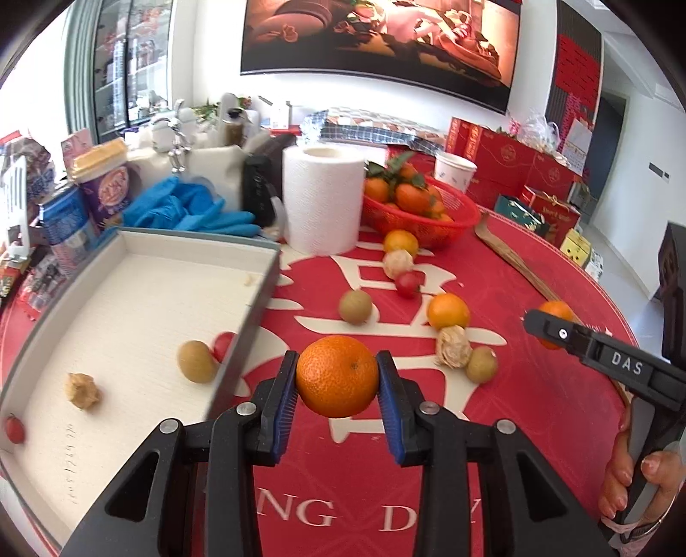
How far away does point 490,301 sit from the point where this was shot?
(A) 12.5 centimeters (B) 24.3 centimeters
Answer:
(B)
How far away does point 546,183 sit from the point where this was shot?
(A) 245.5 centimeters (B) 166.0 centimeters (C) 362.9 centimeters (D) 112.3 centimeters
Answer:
(D)
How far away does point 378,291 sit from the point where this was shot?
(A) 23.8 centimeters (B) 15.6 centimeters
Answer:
(A)
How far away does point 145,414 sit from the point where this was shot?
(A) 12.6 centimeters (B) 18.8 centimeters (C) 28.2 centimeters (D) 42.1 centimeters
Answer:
(A)
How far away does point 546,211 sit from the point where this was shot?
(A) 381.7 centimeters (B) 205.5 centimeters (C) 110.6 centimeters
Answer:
(C)
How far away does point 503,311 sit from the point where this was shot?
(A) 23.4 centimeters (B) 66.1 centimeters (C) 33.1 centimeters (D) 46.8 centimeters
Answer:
(A)
